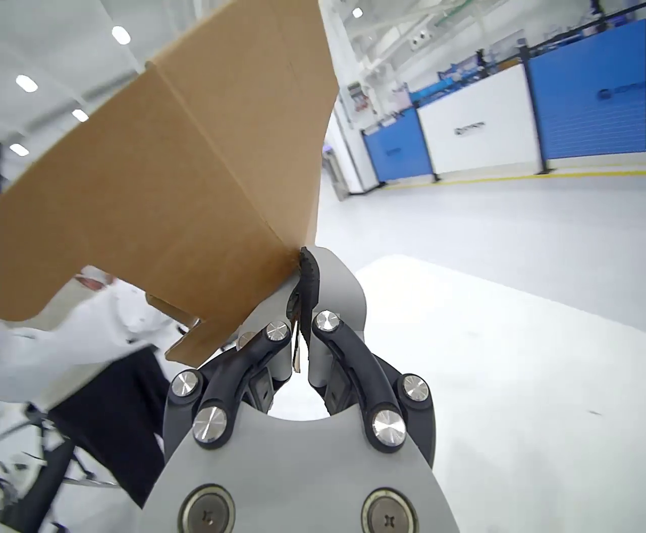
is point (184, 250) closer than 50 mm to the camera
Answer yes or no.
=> no
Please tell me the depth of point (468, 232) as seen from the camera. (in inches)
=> Around 77.4 in.
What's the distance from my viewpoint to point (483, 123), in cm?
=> 242.2 cm, roughly.
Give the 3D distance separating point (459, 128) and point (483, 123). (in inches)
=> About 10.7 in apart.
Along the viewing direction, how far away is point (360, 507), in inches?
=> Roughly 1.8 in from the viewpoint.
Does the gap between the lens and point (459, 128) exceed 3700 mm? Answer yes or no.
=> no
